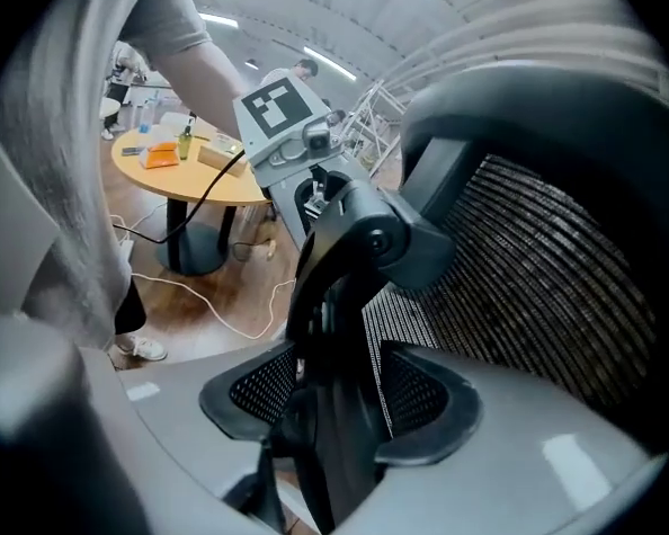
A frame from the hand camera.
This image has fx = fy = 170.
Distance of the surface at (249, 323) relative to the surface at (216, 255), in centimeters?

57.3 centimeters.

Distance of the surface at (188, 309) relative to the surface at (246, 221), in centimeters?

101.3 centimeters.

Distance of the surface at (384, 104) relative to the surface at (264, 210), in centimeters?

185.6 centimeters.

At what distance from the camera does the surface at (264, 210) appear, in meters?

1.625 meters.

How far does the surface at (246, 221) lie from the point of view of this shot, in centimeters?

154.4 centimeters.

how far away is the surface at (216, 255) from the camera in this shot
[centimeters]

112.5 centimeters.

